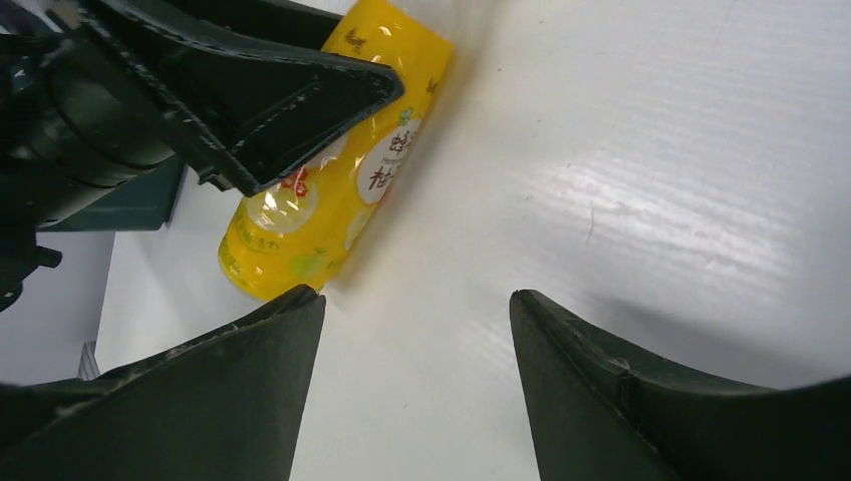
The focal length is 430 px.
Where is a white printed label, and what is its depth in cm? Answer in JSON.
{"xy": [382, 162], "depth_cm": 22.3}
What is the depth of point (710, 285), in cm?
15.0
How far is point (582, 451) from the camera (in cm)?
8.5
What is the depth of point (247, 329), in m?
0.098
